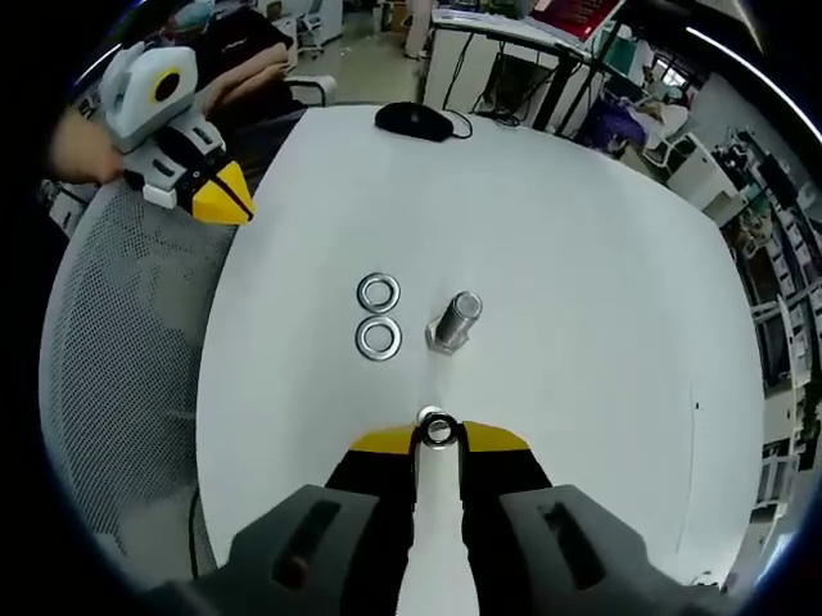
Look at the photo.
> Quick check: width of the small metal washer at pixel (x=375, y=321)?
36 mm
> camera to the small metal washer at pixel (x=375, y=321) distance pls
214 mm
